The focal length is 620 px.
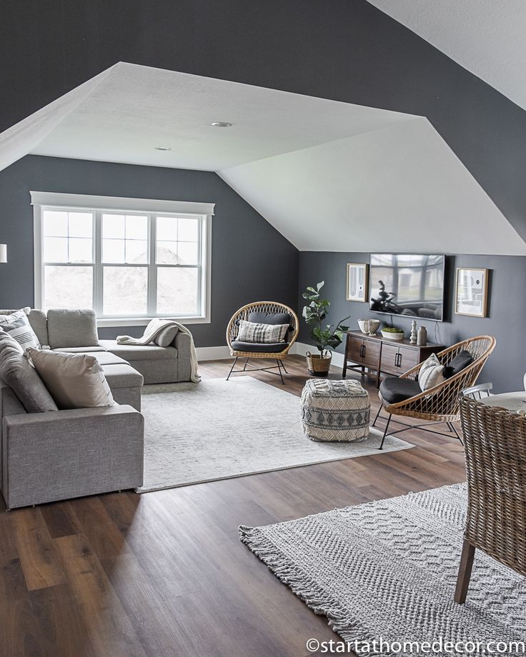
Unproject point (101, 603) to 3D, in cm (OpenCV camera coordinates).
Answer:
(-67, 113, 255)

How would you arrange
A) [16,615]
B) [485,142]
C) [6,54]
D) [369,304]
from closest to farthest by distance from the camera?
[16,615]
[6,54]
[485,142]
[369,304]

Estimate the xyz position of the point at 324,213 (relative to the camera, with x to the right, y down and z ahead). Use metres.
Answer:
(0.73, -1.35, 7.29)

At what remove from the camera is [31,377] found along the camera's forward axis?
355cm

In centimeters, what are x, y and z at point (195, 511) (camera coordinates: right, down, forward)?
(-38, 103, 349)

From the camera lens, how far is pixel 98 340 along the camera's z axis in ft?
22.5

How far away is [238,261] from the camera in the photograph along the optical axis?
8.45m

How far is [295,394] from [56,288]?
3212 mm

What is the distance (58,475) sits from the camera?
3484 millimetres

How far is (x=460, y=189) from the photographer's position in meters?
5.21

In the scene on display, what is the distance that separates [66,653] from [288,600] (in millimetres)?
908

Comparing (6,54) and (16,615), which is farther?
(6,54)

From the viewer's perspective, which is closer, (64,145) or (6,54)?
(6,54)

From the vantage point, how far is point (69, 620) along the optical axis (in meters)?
2.43

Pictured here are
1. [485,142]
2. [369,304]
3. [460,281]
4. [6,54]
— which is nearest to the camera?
[6,54]

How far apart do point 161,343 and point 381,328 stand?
2564 mm

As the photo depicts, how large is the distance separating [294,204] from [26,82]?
4.74 meters

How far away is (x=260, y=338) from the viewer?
7.15 metres

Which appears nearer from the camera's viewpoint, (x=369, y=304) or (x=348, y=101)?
(x=348, y=101)

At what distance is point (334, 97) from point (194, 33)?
1.03 meters

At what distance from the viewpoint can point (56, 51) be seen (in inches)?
123

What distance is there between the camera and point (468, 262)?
6148 mm

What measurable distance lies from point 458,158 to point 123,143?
3195 mm
